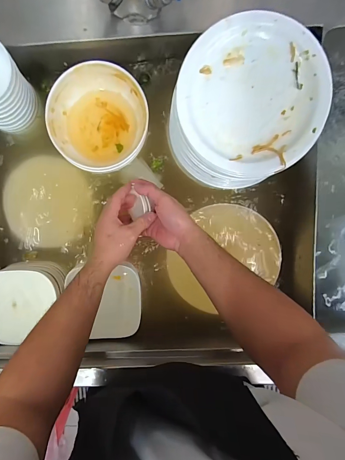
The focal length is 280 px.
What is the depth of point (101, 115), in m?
0.508
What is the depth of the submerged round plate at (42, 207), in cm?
58.0
